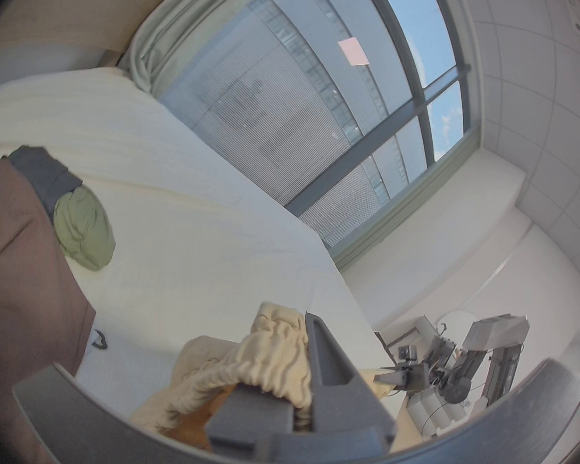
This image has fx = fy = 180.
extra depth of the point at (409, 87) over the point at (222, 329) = 81 centimeters
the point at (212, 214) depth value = 54 centimeters
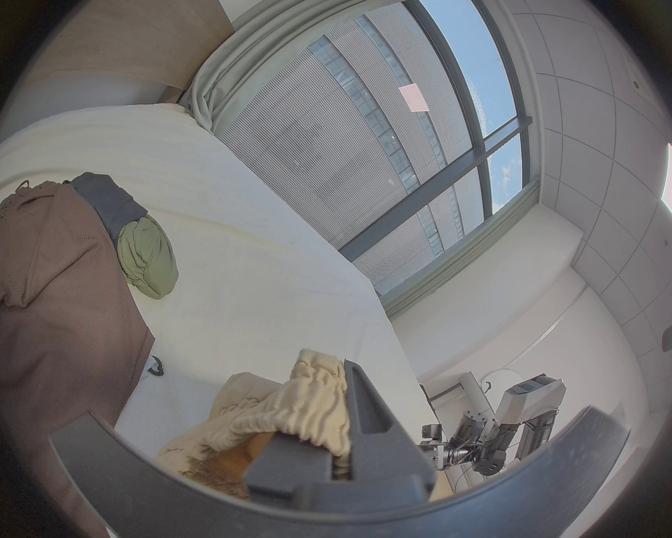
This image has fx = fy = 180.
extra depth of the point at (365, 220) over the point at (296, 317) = 102 centimeters
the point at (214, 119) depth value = 65 centimeters
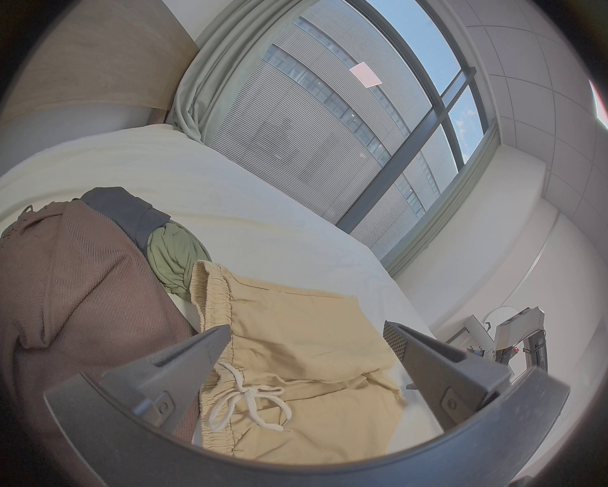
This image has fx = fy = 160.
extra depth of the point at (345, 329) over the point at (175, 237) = 16 centimeters
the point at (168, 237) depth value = 19 centimeters
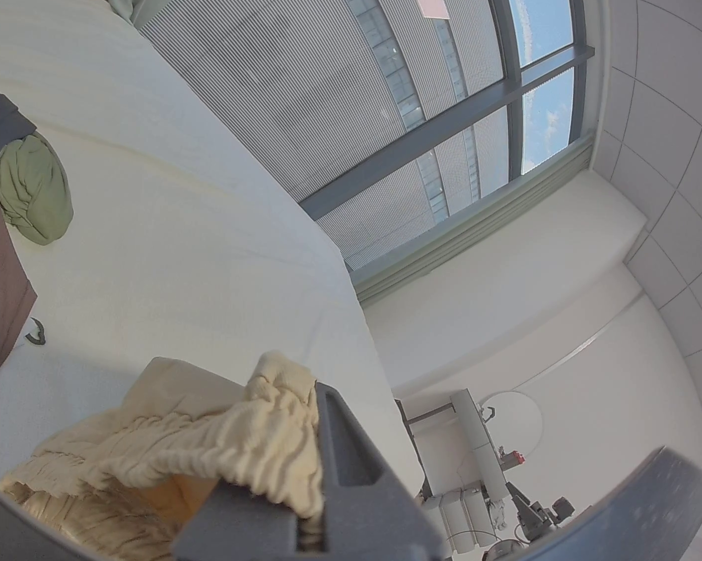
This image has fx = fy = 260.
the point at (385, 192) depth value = 158 centimeters
